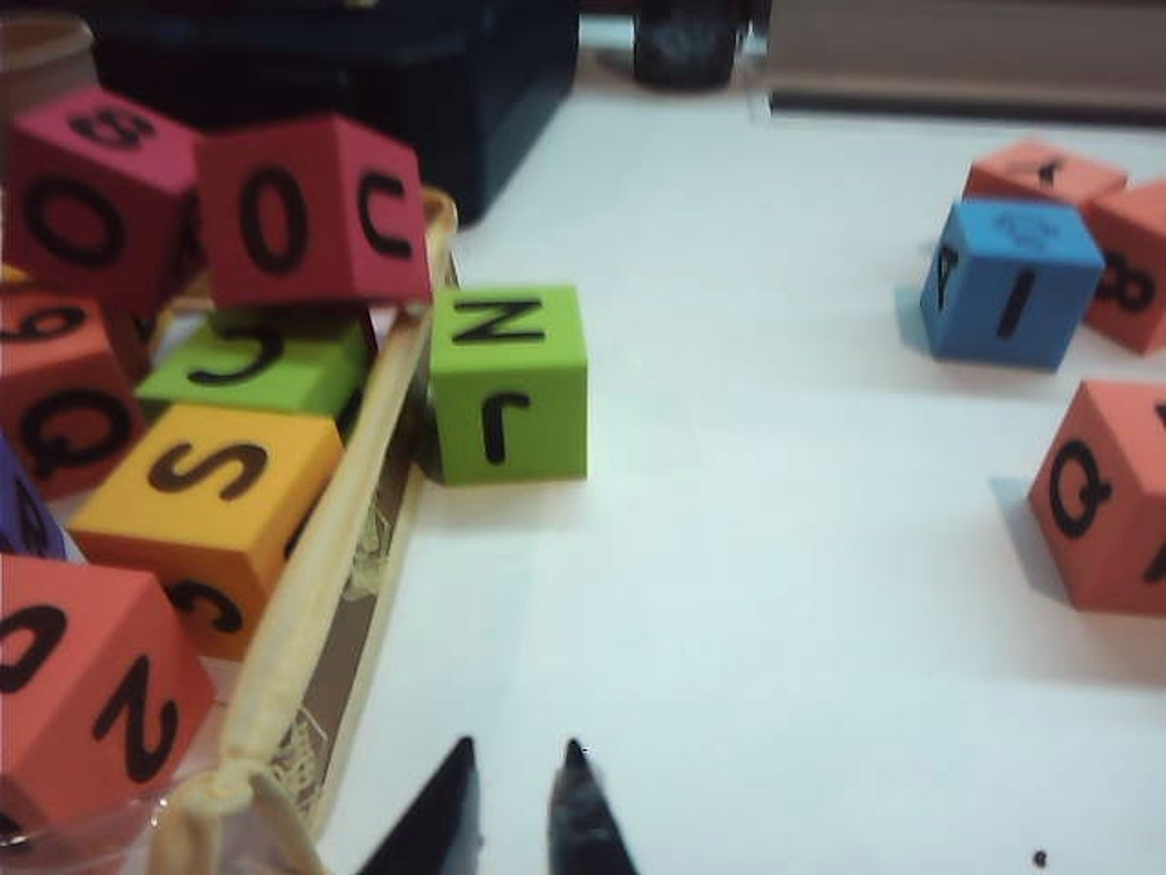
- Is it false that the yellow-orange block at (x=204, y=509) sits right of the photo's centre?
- yes
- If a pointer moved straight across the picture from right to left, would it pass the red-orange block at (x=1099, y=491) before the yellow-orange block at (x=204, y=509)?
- yes
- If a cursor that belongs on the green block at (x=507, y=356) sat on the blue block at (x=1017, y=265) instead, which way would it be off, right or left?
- right
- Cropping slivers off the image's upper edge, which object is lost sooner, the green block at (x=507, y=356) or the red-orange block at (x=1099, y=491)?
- the green block
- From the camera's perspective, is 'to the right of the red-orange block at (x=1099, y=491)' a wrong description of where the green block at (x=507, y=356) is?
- yes
